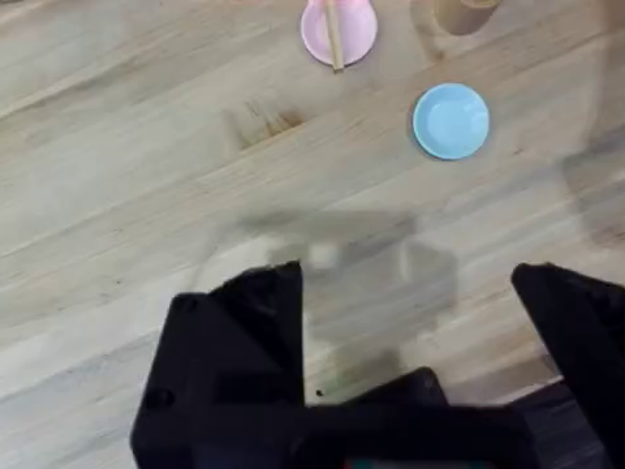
What depth does the camera see pixel (219, 159) at? (Unit: millimeters) Leave out the unit.
503
Work out how far pixel (434, 85) is from the camera's viewpoint. (Unit: millimeters) Leave out the unit.
509
Say the depth of pixel (52, 158). (Unit: millimeters) Leave out the unit.
500
